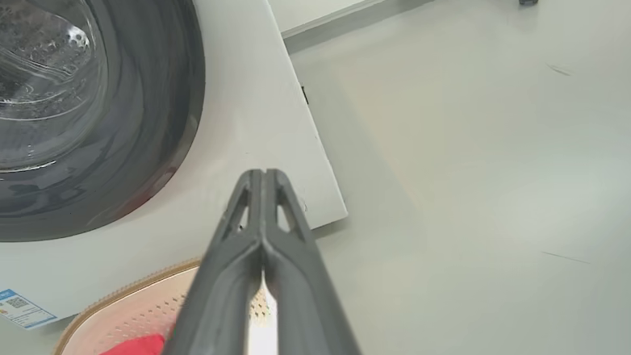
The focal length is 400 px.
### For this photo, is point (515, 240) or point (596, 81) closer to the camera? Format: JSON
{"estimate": "point (515, 240)"}

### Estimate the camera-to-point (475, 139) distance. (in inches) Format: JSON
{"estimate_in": 27.8}

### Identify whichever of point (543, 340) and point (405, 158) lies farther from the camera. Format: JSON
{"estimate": "point (405, 158)"}

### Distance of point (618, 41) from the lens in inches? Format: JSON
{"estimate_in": 30.0}

